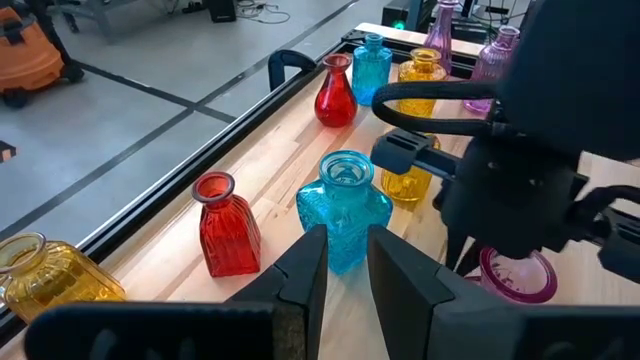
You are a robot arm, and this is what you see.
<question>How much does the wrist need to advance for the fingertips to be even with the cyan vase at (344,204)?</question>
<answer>15.2 centimeters in the pointing direction.</answer>
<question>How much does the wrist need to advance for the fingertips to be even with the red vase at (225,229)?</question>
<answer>16.8 centimeters in the pointing direction.</answer>
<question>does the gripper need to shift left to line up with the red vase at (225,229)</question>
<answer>Yes.</answer>
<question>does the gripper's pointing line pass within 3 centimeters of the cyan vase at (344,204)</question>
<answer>No.</answer>
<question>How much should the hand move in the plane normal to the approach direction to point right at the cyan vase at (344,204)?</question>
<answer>It's 0.8 centimeters to the right and 5.4 centimeters down in the gripper's frame.</answer>
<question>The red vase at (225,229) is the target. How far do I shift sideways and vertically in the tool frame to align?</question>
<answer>The sideways and vertical offset from the gripper's axis to the red vase at (225,229) is 9.9 centimeters to the left and 8.6 centimeters down.</answer>
